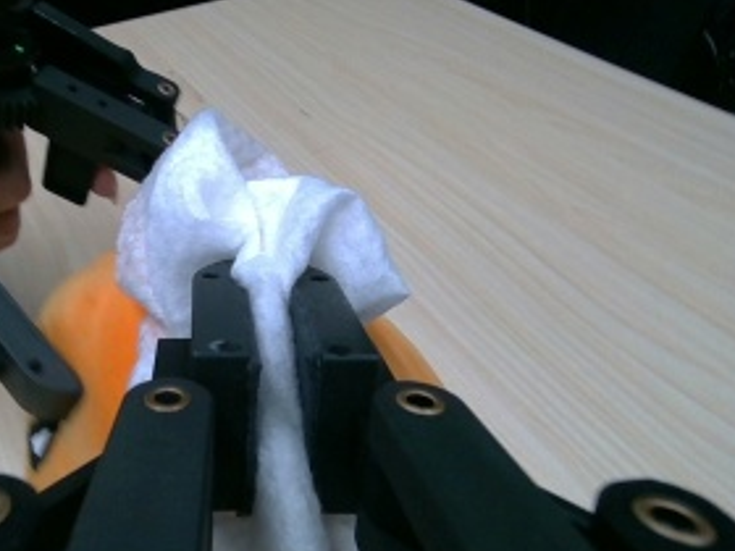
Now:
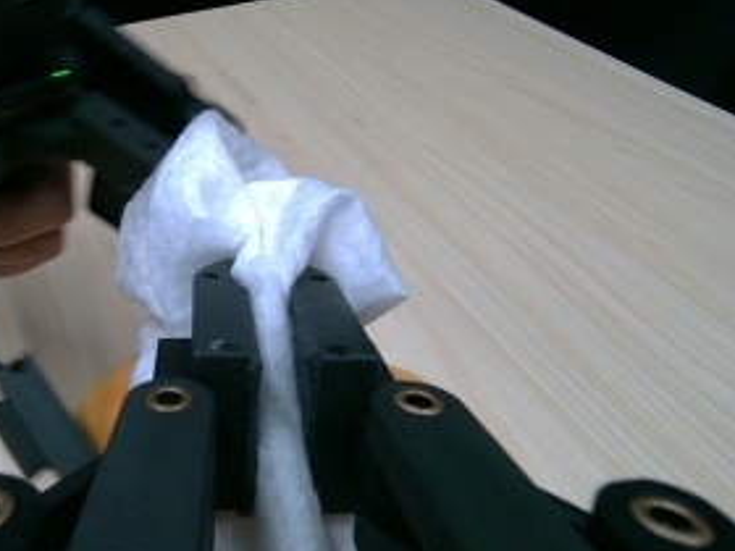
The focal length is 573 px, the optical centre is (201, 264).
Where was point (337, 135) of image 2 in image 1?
[281, 125]
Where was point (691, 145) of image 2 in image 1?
[624, 117]
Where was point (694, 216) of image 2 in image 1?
[624, 183]
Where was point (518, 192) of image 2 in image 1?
[456, 170]
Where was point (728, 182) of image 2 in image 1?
[657, 150]
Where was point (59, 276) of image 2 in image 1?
[5, 275]
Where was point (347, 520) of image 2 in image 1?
on the gripper
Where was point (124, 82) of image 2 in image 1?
moved
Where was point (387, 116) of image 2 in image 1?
[330, 105]
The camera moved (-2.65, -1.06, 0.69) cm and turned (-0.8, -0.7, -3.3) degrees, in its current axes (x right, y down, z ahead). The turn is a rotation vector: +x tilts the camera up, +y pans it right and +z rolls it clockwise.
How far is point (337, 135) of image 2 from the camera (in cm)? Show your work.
Same point in image 1: (281, 125)
Lens distortion: small
Without the rotation = (281, 125) rotated by (0.8, 0.7, 3.3) degrees = (297, 121)
Parallax in x = 297 - 337 = -40 px
Pixels from centre = 297 - 201 = 96 px
Depth = (focal length * move right - pixels from centre * move ahead) / parallax = (573 * (-2.65) - 96 * 0.69) / (-40) = (-1518.45 - 66.24) / (-40) = -1584.69 / (-40) = 39.6 cm
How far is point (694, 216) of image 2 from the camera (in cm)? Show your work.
Same point in image 1: (624, 183)
Lens distortion: small
Without the rotation = (624, 183) rotated by (0.8, 0.7, 3.3) degrees = (640, 199)
Parallax in x = 640 - 694 = -54 px
Pixels from centre = 640 - 201 = 439 px
Depth = (focal length * move right - pixels from centre * move ahead) / parallax = (573 * (-2.65) - 439 * 0.69) / (-54) = (-1518.45 - 302.91) / (-54) = -1821.36 / (-54) = 33.7 cm
